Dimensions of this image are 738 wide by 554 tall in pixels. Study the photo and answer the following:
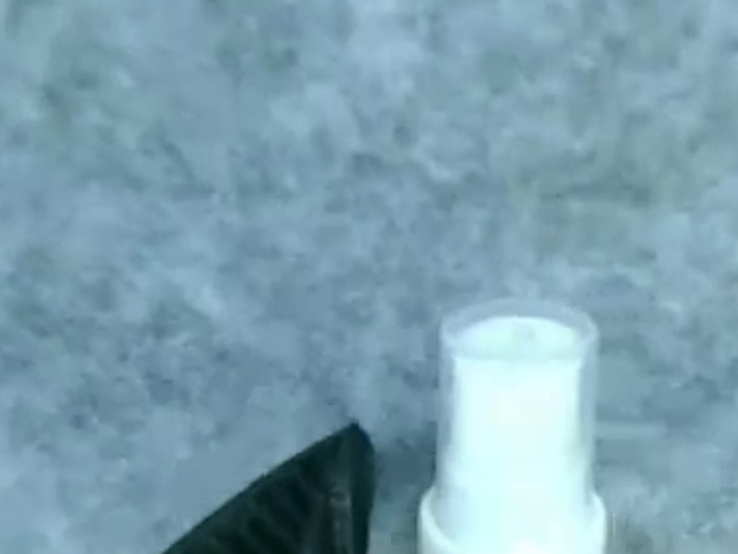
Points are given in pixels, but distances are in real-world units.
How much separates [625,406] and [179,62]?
63mm

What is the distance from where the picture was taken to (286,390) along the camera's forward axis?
0.350 feet

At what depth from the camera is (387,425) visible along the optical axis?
0.355 feet

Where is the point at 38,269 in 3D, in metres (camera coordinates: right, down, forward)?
(-0.036, -0.001, 0.101)

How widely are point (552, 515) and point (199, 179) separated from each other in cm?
5.4

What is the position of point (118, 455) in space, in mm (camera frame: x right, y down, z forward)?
(-31, 22, 113)

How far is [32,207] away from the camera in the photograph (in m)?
0.10

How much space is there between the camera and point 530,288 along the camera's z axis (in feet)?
0.32

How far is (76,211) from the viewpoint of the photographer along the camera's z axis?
9.7 centimetres

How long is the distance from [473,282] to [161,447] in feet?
0.14

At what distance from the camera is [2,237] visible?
9.9cm

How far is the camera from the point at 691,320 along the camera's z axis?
0.10m

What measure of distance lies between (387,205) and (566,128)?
20 mm

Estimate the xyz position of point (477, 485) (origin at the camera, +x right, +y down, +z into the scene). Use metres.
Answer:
(0.012, 0.024, 0.101)

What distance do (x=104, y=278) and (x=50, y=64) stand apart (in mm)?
23

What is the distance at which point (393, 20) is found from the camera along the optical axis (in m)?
0.09

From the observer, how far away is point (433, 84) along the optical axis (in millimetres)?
88
